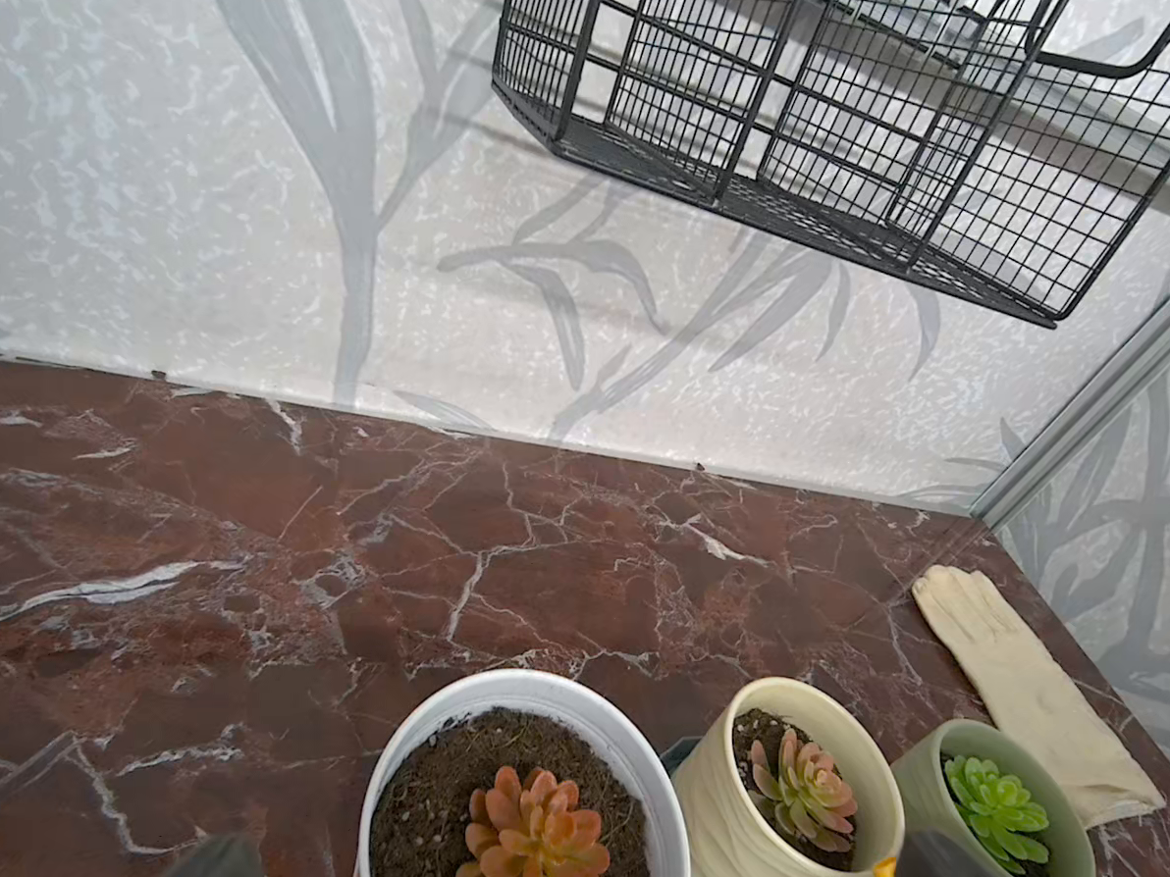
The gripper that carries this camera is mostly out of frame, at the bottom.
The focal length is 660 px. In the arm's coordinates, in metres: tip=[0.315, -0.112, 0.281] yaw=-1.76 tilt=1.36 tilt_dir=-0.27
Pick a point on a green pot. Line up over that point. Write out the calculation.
Green pot: at (963, 739)
Going straight down, the gripper lands: below the image
Error right in the image ≈ 0.329 m
Error up in the image ≈ 0.187 m
Image right, in the arm's axes = (cos(yaw), sin(yaw)) = (cos(-1.76), sin(-1.76)) = (-0.188, -0.982)
Image up, in the arm's axes = (-sin(yaw), cos(yaw)) = (0.982, -0.188)
Move = error right × image right + error up × image up = 0.329 × (-0.188, -0.982) + 0.187 × (0.982, -0.188) = (0.122, -0.358) m
Goal = tip + move = (0.315, -0.112) + (0.122, -0.358) = (0.437, -0.470) m
Length of the move = √(0.122² + (-0.358)²) = 0.378 m
Lined up before moving (within 0.02 m)? 0.378 ≥ 0.02, so no
